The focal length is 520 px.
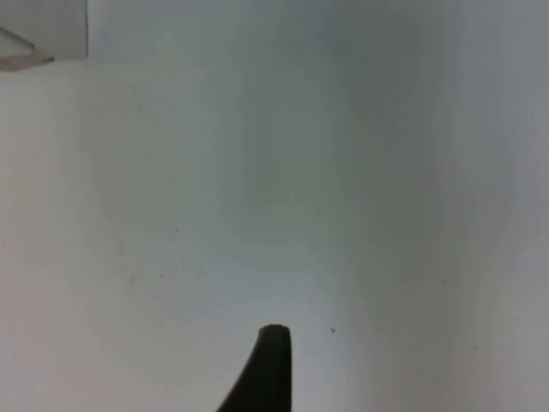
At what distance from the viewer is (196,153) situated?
0.932 ft

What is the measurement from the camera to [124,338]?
0.951 feet

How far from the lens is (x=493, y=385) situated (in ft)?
0.882

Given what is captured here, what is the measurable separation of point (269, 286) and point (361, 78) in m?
0.120

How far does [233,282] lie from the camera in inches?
11.13

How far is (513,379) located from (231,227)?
6.47 inches

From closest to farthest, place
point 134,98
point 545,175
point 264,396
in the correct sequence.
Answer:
1. point 264,396
2. point 545,175
3. point 134,98

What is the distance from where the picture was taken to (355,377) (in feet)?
0.906

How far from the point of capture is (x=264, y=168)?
0.919 ft

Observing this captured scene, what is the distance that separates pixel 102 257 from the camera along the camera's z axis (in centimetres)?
29.1

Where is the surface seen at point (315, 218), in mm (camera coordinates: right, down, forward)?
(22, -1, 277)

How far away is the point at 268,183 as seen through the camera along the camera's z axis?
28.0 cm

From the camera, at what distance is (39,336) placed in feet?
0.969

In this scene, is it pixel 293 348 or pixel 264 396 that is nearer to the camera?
pixel 264 396

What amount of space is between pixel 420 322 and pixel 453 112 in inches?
4.31

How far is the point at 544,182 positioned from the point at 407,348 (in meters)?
0.109

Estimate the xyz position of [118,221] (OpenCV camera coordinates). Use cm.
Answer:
(-8.5, 0.0, 28.9)

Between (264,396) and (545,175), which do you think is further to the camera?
(545,175)

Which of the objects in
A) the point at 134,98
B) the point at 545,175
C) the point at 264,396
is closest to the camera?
the point at 264,396

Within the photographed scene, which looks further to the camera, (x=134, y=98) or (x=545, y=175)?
(x=134, y=98)

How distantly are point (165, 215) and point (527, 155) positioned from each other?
0.190m

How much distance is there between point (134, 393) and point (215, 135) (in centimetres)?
14.9

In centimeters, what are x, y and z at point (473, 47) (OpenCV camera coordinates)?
(10.1, -8.8, 26.8)
